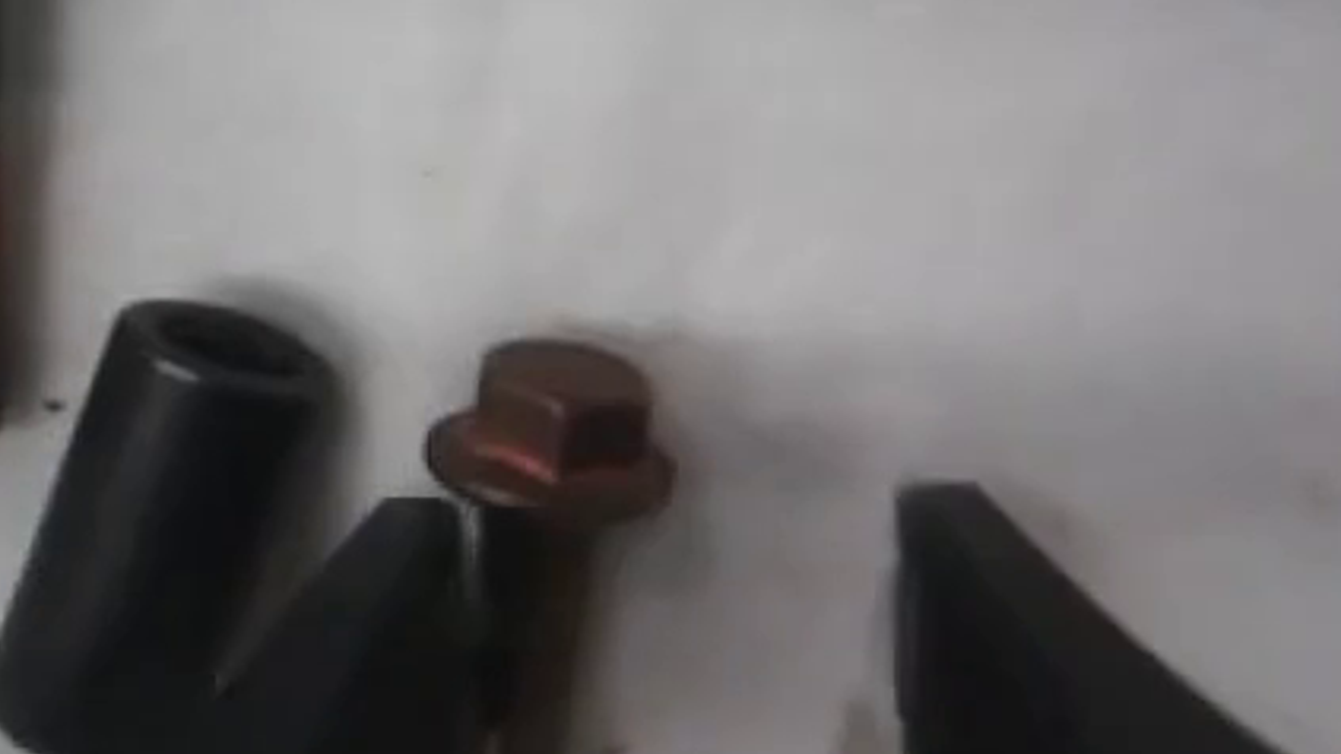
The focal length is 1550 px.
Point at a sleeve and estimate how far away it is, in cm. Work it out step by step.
Pixel: (160, 533)
Opposite edges: (49, 500), (257, 578)
Apparent size = sqrt((257 - 49)^2 + (578 - 500)^2) = 222 px
True size ≈ 1.7 cm
Depth = focal length * true size / apparent size = 1550 * 1.7 / 222 = 11.9 cm
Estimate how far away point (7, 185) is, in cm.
13.2
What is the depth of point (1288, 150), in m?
0.128
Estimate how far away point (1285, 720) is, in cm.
13.2
